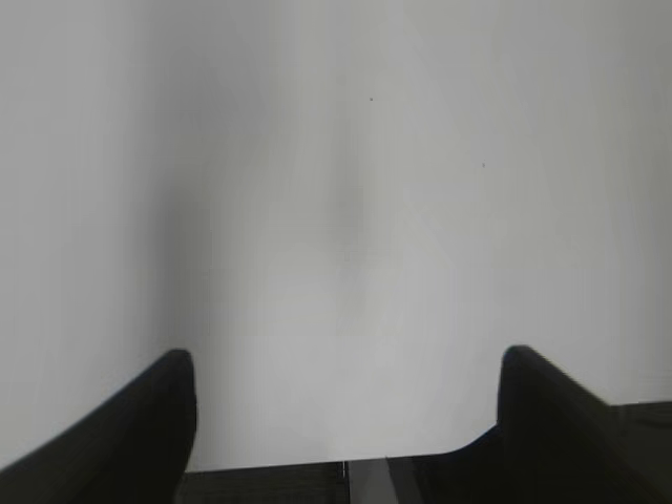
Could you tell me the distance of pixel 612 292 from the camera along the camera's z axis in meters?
0.315

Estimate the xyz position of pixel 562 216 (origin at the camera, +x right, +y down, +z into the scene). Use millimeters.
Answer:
(138, -11, 317)

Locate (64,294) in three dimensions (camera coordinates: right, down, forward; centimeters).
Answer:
(-17.7, 3.9, 33.9)

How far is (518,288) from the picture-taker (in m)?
0.320

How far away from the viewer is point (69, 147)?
33.7cm

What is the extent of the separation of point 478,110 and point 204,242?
19.1 cm

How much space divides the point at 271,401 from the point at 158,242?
0.126 meters

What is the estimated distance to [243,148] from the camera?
33.0 cm

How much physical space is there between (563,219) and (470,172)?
0.205ft

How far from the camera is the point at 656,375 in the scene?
314 mm

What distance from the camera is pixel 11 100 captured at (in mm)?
339

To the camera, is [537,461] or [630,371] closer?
[537,461]

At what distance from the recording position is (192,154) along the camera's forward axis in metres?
0.332

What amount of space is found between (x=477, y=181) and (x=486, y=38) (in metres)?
0.087

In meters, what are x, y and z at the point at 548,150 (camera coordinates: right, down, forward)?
(0.129, -0.051, 0.316)

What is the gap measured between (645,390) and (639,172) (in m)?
0.131

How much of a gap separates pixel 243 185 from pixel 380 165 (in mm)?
89

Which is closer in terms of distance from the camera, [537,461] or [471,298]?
[537,461]

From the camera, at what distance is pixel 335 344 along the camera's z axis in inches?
12.91

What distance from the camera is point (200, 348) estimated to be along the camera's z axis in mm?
334
